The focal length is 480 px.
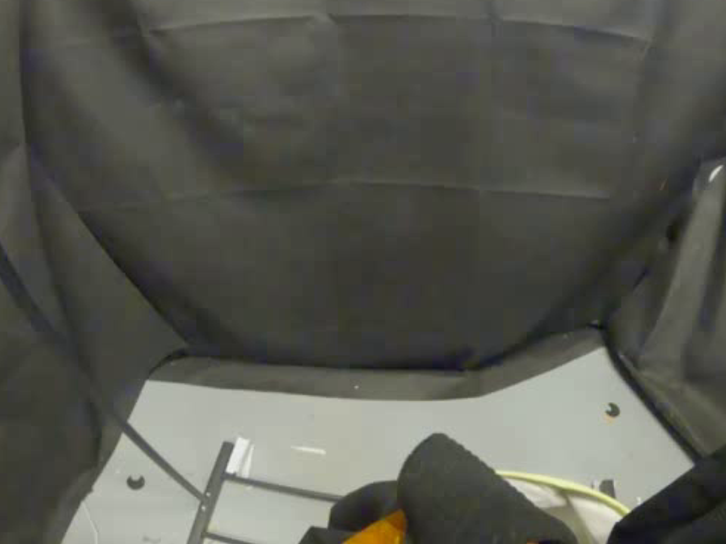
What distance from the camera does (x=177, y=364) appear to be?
3.818 ft

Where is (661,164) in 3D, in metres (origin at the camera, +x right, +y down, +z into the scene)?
(0.586, -0.252, 0.780)

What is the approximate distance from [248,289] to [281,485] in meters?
0.477

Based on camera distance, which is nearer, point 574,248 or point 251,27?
point 251,27

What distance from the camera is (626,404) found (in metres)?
0.927

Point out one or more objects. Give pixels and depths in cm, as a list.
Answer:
- black garment (462, 501): 12.1 cm

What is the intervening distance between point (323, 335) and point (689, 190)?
93.0 centimetres

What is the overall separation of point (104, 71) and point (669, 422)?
57.41 inches

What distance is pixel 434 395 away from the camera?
3.375 ft

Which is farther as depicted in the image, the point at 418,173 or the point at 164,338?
the point at 164,338

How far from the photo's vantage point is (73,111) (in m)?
0.762

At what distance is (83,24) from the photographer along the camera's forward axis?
2.177 feet

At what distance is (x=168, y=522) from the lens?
2.661ft

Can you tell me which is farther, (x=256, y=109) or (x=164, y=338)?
(x=164, y=338)

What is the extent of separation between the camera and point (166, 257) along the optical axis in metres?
0.963

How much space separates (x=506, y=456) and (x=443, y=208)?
59.1 cm

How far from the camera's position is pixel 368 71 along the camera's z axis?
2.359ft

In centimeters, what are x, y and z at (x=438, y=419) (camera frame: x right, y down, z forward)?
(16.0, 36.8, 97.7)
